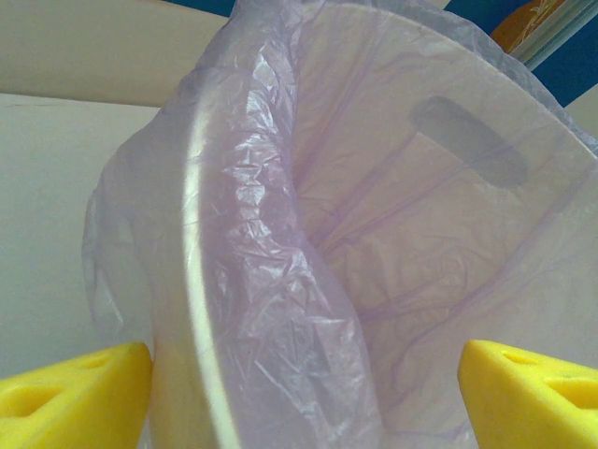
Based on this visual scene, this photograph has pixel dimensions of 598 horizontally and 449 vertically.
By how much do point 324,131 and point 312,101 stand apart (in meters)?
0.027

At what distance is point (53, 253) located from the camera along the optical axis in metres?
0.325

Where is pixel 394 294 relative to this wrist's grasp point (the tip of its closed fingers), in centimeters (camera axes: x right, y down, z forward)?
(8.0, 2.6, 22.2)

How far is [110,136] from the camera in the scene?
0.414m

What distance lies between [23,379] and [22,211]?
326 millimetres

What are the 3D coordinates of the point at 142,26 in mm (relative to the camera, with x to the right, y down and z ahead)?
(-170, -213, 394)

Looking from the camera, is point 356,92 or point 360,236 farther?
point 360,236

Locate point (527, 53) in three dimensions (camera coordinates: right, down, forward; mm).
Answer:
(433, -323, 691)

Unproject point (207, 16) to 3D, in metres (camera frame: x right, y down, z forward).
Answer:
(-0.104, -0.234, 0.412)

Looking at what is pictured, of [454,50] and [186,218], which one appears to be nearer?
[186,218]

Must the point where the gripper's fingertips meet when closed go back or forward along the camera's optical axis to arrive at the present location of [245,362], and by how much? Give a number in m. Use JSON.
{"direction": "back", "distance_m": 0.018}

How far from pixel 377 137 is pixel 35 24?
0.357 metres

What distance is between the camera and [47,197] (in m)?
0.347

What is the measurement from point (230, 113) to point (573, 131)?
0.210 metres

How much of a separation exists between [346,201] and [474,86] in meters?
0.112

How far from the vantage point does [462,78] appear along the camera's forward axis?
208mm

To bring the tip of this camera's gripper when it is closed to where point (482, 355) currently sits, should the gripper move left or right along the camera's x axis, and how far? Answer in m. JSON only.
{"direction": "right", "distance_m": 0.040}

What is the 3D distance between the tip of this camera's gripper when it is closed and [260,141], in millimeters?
59

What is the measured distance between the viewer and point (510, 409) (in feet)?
0.237

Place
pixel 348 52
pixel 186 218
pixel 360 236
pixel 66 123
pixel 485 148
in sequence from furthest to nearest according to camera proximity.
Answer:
pixel 66 123 → pixel 360 236 → pixel 485 148 → pixel 348 52 → pixel 186 218

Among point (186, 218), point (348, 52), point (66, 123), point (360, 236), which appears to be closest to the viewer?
point (186, 218)

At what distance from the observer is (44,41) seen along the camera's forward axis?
1.211 feet

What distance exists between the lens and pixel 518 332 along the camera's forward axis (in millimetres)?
244

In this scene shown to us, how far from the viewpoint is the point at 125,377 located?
0.082 metres

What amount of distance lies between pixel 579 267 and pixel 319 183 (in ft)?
0.563

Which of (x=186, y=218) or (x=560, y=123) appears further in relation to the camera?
(x=560, y=123)

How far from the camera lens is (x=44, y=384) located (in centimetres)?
7.1
